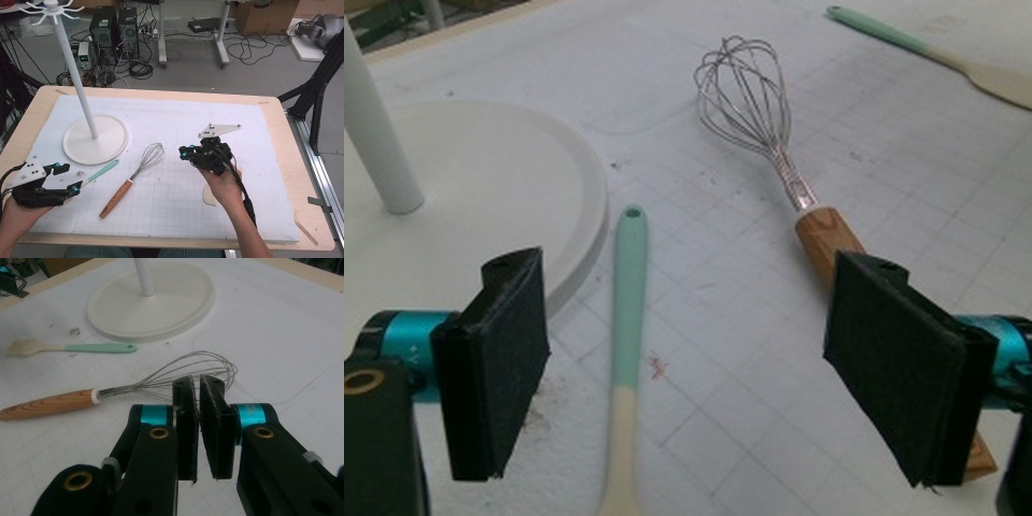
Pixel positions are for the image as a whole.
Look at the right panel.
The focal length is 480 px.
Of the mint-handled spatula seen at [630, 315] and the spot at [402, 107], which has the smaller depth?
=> The mint-handled spatula seen at [630, 315]
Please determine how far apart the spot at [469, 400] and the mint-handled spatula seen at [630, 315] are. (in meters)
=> 0.14 meters
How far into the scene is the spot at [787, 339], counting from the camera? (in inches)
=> 8 inches
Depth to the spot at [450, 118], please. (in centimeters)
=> 29 centimeters
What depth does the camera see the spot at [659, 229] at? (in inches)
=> 10 inches
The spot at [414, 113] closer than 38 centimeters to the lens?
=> Yes
